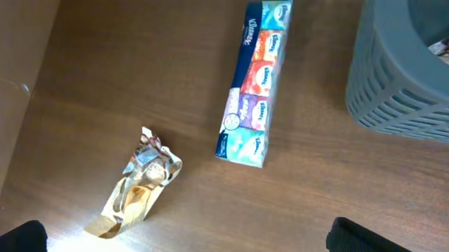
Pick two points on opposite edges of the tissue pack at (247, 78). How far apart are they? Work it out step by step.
Actual size ≈ 6.5 cm
Edges: (233, 76), (275, 83)
Size in the image = √((275 − 233)² + (83 − 76)²) = 43 px
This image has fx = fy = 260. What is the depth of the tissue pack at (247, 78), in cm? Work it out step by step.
Distance = focal length × actual size ÷ size in the image = 260 × 6.5 ÷ 43 = 39.3 cm
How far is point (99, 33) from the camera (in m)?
0.570
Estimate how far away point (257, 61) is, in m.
0.403
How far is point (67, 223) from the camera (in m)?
0.523
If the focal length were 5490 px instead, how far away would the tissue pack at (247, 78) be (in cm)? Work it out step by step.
Distance = focal length × actual size ÷ size in the image = 5490 × 6.5 ÷ 43 = 829.9 cm
